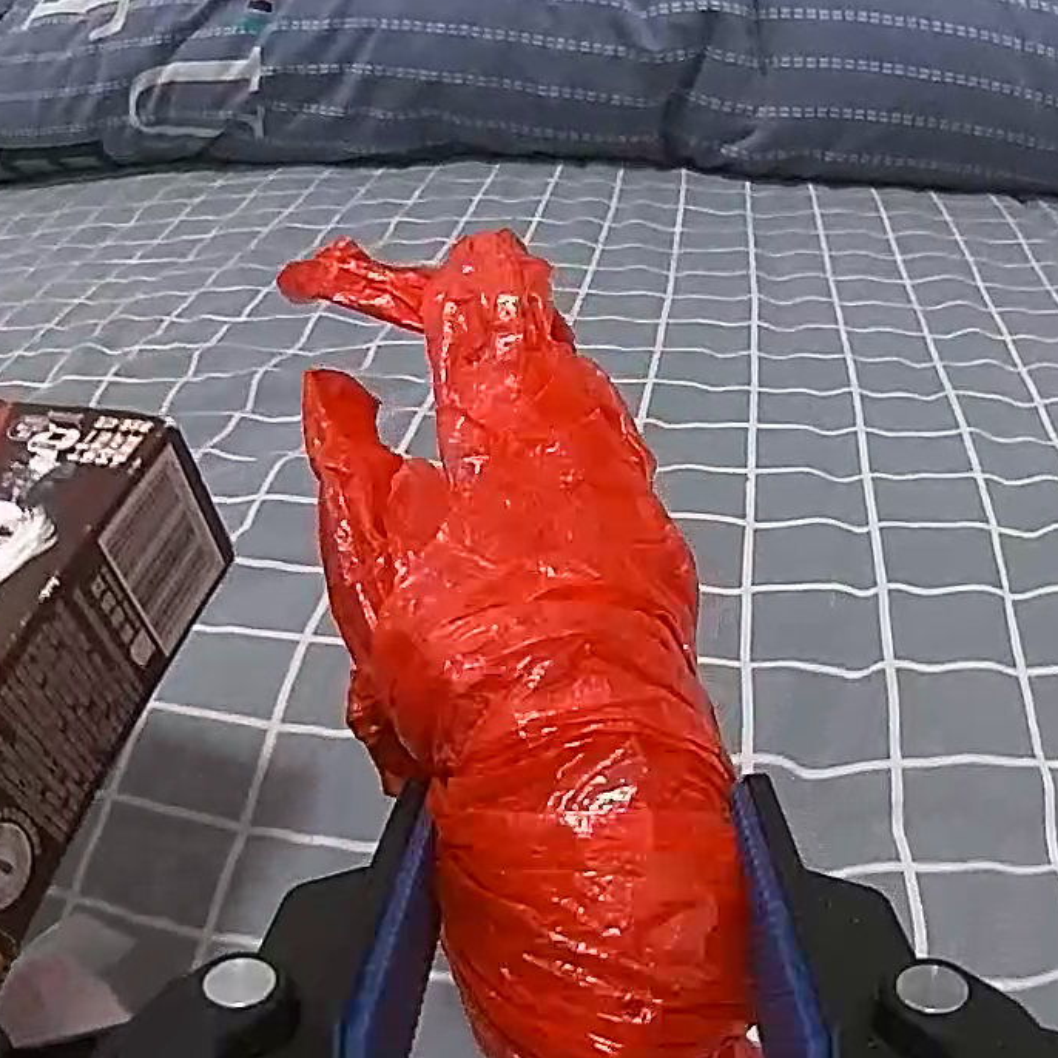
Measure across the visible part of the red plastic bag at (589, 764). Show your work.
Real size ≈ 3.5 cm
Edges: (425, 797), (718, 739)
Size in pixels = sqrt((718 - 425)^2 + (797 - 739)^2) = 299 px
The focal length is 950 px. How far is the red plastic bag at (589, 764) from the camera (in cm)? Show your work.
Depth = focal length * real size / size in pixels = 950 * 3.5 / 299 = 11.1 cm
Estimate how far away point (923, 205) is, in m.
0.66
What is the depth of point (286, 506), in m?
0.37
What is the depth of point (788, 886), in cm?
8.9
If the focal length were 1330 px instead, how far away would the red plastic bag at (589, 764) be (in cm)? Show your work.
Depth = focal length * real size / size in pixels = 1330 * 3.5 / 299 = 15.6 cm
